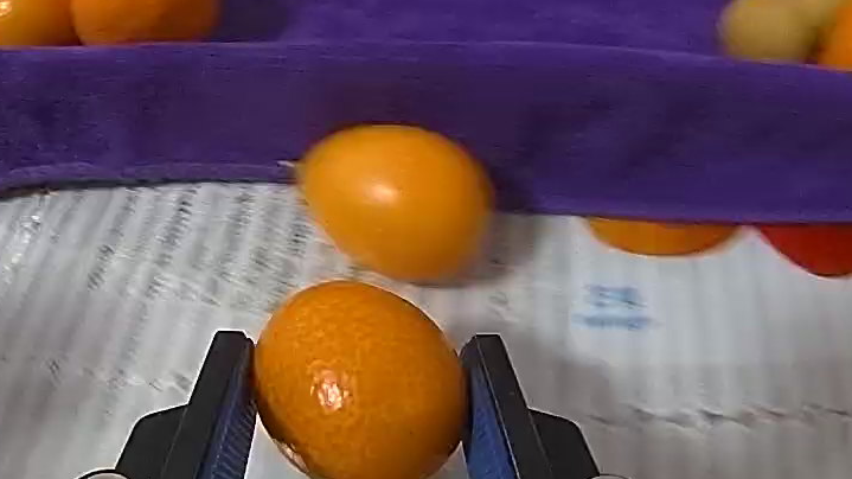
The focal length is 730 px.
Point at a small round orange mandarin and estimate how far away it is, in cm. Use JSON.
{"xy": [359, 389], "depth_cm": 9.8}
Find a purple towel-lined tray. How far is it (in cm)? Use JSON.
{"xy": [463, 87], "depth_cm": 15.5}
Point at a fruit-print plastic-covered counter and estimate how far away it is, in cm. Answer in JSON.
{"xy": [760, 430], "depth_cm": 12.6}
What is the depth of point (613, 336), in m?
0.147
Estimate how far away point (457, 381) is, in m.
0.106
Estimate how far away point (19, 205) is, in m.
0.187
